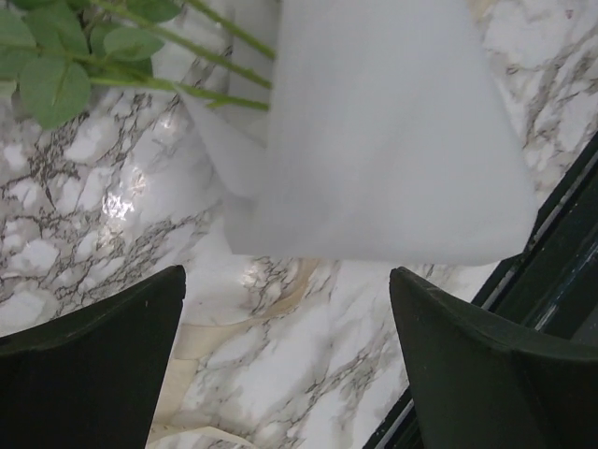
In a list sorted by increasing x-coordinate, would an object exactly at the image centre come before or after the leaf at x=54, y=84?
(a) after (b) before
a
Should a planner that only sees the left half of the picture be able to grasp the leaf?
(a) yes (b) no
a
